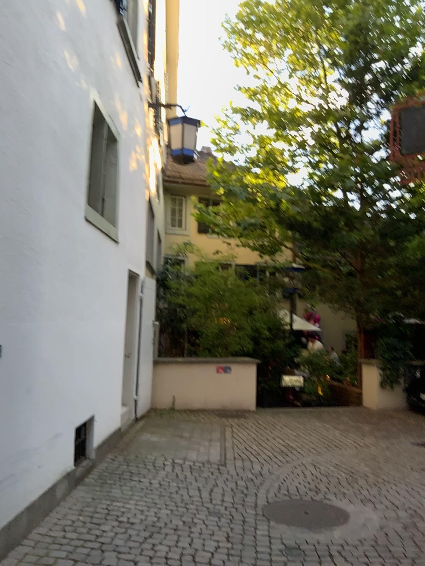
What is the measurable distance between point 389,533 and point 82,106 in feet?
13.8

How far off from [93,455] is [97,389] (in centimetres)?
61

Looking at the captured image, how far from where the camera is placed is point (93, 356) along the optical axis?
4.45 metres

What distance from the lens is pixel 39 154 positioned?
3.05 metres

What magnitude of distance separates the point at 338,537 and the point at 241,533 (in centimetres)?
74

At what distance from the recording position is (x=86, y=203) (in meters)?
4.20

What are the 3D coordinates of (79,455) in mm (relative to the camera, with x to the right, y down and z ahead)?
(-1135, 1539, 4074)

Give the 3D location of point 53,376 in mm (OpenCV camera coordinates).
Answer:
(-1144, 716, 3418)

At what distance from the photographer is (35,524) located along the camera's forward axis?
3.21 metres

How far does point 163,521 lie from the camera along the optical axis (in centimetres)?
362

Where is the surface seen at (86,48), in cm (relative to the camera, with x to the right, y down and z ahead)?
(-106, -193, 400)

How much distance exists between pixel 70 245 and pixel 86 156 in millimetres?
895

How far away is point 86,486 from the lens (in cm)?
403

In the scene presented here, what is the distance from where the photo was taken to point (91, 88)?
13.8 feet

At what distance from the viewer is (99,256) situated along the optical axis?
465 cm

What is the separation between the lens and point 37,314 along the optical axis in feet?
10.2

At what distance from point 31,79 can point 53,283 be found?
1339mm
